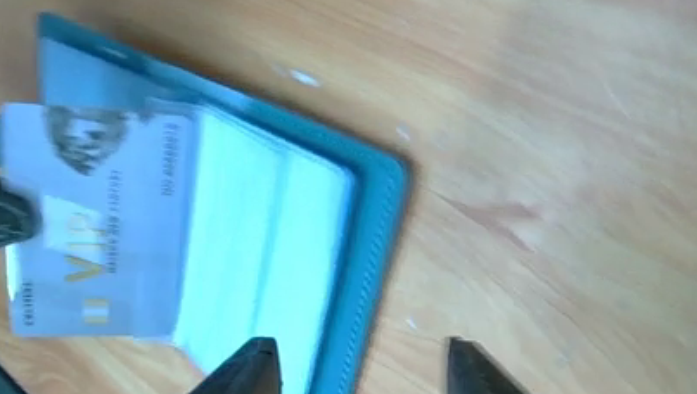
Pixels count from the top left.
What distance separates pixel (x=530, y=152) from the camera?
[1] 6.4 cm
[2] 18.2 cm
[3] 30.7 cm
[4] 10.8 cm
[2]
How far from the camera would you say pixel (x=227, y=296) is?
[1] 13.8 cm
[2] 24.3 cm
[2]
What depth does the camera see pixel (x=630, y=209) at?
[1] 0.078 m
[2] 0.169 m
[2]
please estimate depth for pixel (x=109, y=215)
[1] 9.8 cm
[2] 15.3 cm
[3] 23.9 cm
[3]
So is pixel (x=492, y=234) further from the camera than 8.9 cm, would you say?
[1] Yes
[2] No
[1]
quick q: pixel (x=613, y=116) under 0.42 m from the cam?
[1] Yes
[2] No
[1]
